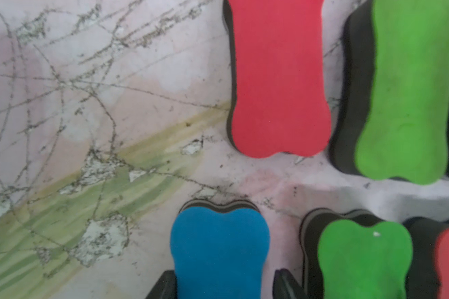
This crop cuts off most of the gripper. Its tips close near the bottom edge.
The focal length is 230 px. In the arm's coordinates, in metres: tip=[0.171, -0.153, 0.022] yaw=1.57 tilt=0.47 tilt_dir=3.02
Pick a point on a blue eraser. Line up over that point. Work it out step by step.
Blue eraser: at (218, 273)
Going straight down, the gripper lands at: (225, 283)
Offset right in the image ~ -0.003 m
Offset up in the image ~ 0.008 m
Image right, in the arm's axes = (cos(yaw), sin(yaw)) = (cos(1.57), sin(1.57)) = (0.001, 1.000)
Image up, in the arm's axes = (-sin(yaw), cos(yaw)) = (-1.000, 0.001)
Move = offset right * image right + offset up * image up = -0.003 * (0.001, 1.000) + 0.008 * (-1.000, 0.001) = (-0.008, -0.003) m
New position = tip + move = (0.171, -0.153) + (-0.008, -0.003) = (0.163, -0.156) m
Length of the move = sqrt((-0.008)**2 + (-0.003)**2) = 0.009 m
Already lined up (within 0.02 m)? 0.009 < 0.02, so yes
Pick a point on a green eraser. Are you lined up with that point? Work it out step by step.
Green eraser: at (363, 273)
Going straight down, the gripper lands at: (225, 283)
Offset right in the image ~ 0.054 m
Offset up in the image ~ 0.006 m
Image right, in the arm's axes = (cos(yaw), sin(yaw)) = (cos(1.57), sin(1.57)) = (0.001, 1.000)
Image up, in the arm's axes = (-sin(yaw), cos(yaw)) = (-1.000, 0.001)
Move = offset right * image right + offset up * image up = 0.054 * (0.001, 1.000) + 0.006 * (-1.000, 0.001) = (-0.006, 0.054) m
New position = tip + move = (0.171, -0.153) + (-0.006, 0.054) = (0.165, -0.099) m
Length of the move = sqrt((-0.006)**2 + 0.054**2) = 0.054 m
Lined up (within 0.02 m)? 0.054 >= 0.02, so no
